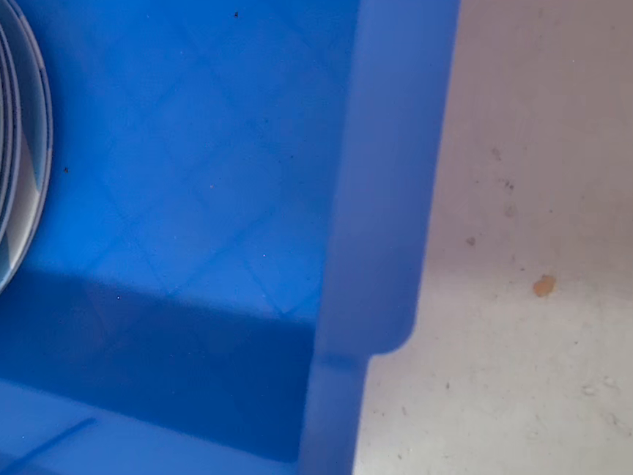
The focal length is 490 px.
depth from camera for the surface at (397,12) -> 0.118 m.
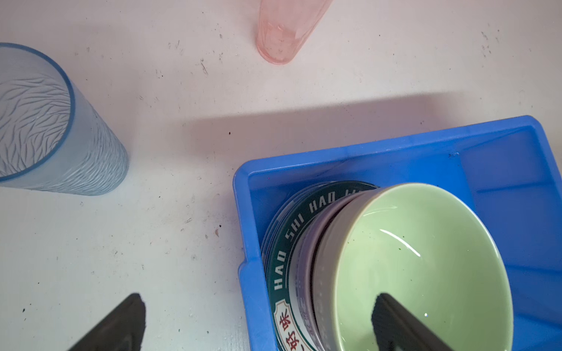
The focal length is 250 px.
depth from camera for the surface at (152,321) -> 0.254 m.
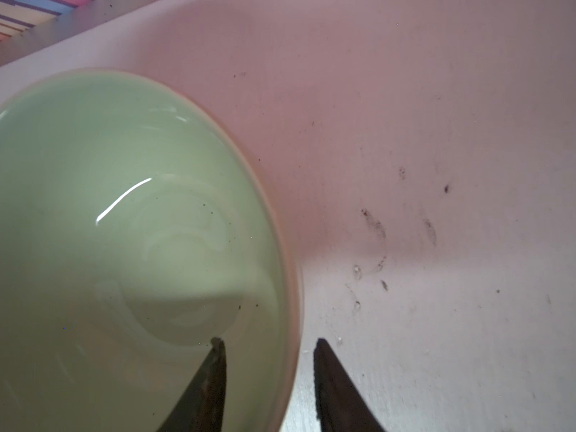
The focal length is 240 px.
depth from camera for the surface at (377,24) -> 0.130 m.
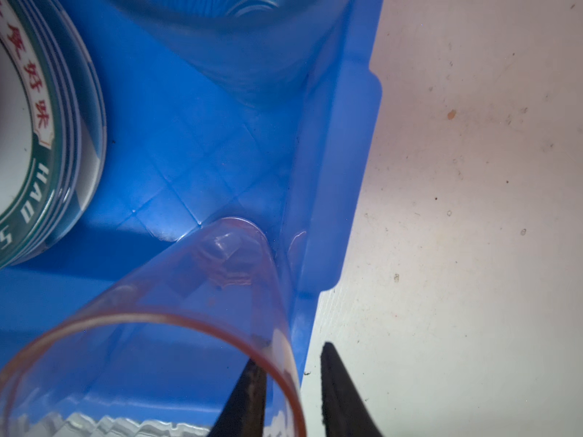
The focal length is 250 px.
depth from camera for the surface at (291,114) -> 0.183 m.
